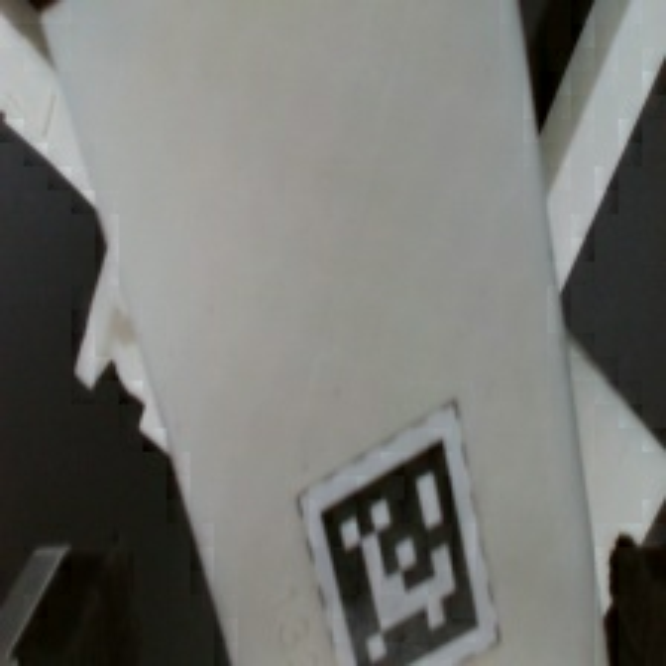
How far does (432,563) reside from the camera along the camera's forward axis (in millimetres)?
74

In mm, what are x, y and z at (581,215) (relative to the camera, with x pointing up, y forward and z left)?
(27, 200, -103)

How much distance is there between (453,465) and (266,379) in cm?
2.9

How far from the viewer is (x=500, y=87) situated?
2.43 inches

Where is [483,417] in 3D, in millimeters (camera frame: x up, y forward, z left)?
(-8, 70, -22)

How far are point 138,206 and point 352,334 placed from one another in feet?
0.102

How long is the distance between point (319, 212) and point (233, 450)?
0.079 feet

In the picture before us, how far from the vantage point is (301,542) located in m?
0.073

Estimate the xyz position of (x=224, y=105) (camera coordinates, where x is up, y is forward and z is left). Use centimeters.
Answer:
(1.7, 6.2, 1.5)

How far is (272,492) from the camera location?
0.072 meters

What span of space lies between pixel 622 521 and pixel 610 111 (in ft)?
0.405

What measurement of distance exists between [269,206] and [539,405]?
0.139 ft

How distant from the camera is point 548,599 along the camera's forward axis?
0.075 meters

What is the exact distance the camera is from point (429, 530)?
7.3cm

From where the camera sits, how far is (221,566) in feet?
0.242

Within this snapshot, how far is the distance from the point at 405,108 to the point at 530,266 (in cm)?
2.2

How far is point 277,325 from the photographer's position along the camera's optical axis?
67mm

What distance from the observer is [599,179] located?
0.650ft
